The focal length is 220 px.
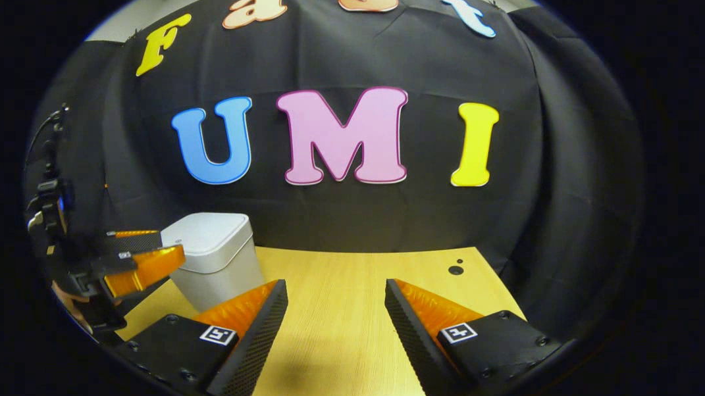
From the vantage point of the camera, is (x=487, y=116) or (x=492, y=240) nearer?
(x=487, y=116)

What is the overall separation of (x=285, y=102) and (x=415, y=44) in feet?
1.417

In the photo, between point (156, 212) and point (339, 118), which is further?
point (156, 212)

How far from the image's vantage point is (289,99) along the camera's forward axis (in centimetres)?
49.3

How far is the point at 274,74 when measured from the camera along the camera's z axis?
46.9 cm

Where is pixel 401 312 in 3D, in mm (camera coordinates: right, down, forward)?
(30, 76, 105)

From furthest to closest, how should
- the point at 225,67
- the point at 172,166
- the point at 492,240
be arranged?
1. the point at 492,240
2. the point at 172,166
3. the point at 225,67

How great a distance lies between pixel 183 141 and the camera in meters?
0.520

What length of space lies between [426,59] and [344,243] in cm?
73.1

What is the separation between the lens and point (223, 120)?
0.506 m

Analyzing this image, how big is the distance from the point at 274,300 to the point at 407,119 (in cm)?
56.1

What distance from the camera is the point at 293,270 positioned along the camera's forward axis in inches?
25.63

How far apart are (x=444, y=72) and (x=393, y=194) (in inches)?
17.79

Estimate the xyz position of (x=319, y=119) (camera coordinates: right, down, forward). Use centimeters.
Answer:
(-8.4, -23.8, 52.0)

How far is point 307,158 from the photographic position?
0.570 m

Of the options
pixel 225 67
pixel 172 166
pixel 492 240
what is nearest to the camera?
pixel 225 67

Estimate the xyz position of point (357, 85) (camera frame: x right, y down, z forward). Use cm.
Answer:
(2.1, -34.0, 48.8)

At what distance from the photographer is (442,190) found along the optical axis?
0.621 m

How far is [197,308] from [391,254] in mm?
668

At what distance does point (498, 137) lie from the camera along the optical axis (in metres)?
0.539

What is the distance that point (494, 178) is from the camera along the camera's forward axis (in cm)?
60.1

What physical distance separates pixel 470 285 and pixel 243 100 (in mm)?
946
